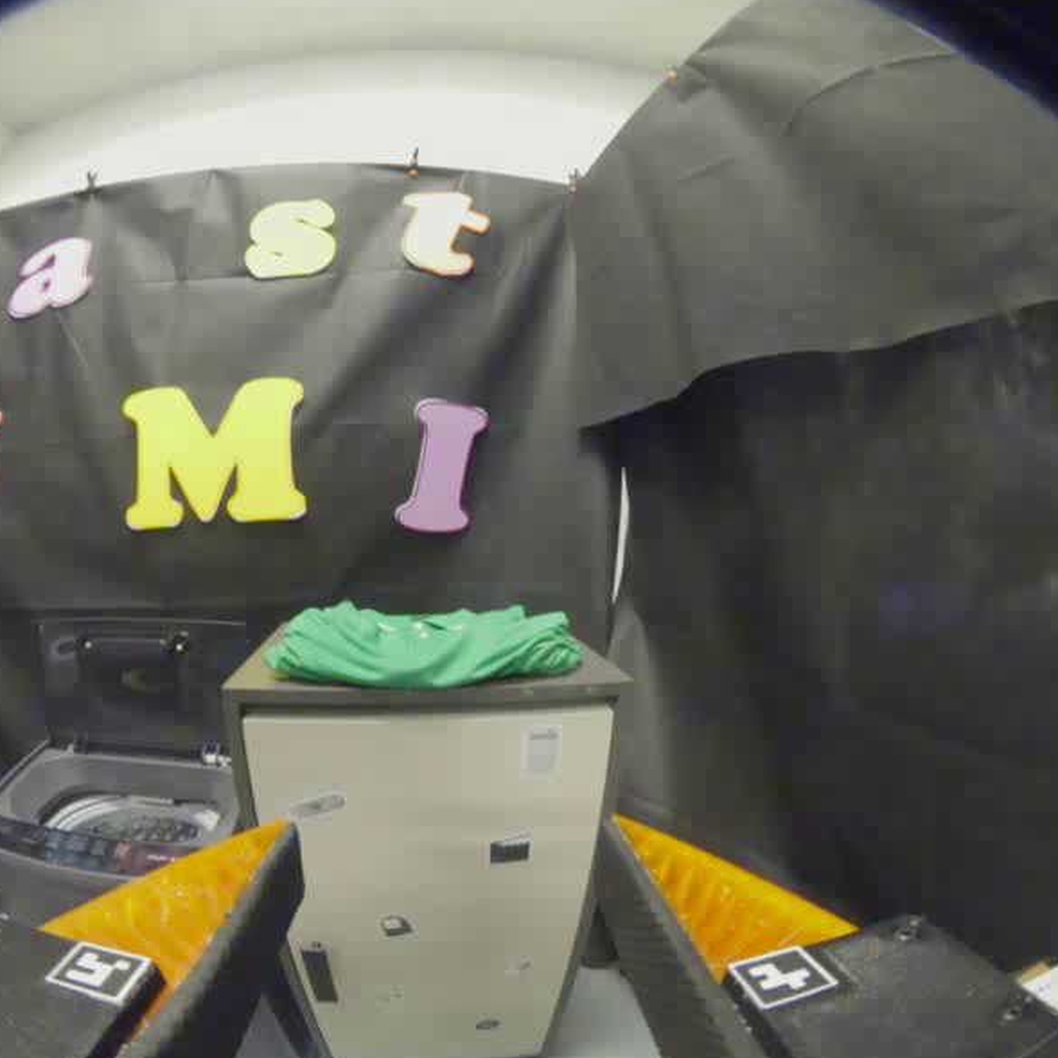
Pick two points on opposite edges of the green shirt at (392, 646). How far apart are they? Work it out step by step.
Actual size ≈ 29.3 cm
Edges: (275, 645), (579, 648)
Apparent size = √((579 − 275)² + (648 − 645)²) = 304 px
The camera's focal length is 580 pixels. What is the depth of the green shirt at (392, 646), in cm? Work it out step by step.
Distance from the camera = focal length × actual size / apparent size = 580 × 29.3 / 304 = 55.9 cm
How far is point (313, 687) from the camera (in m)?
0.497
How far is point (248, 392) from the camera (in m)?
0.991
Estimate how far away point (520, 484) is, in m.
1.088
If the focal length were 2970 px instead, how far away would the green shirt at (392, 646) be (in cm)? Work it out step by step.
Distance from the camera = focal length × actual size / apparent size = 2970 × 29.3 / 304 = 286.3 cm
